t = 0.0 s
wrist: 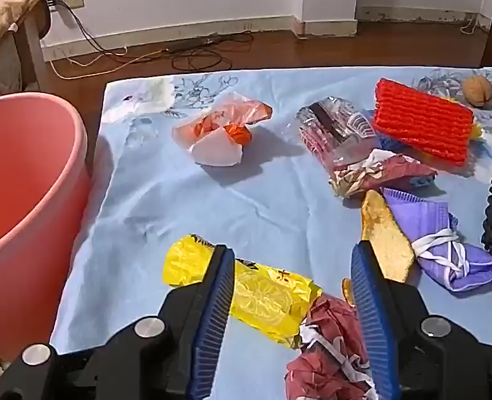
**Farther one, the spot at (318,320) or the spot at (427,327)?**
The spot at (318,320) is further.

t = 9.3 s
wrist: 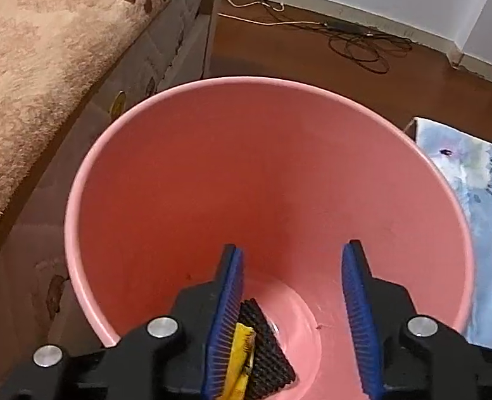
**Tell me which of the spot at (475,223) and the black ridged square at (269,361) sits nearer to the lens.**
It looks like the spot at (475,223) is nearer.

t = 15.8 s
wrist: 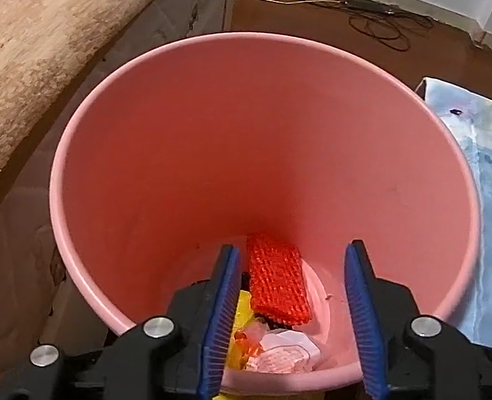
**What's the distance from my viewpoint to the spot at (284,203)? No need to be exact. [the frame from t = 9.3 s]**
Somewhere near 33 cm.

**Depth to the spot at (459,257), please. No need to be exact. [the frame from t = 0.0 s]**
About 22 cm from the camera.

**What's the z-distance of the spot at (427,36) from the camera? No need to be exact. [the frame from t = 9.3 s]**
152 cm from the camera.

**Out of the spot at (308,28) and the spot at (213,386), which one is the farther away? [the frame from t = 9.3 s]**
I'd go with the spot at (308,28).

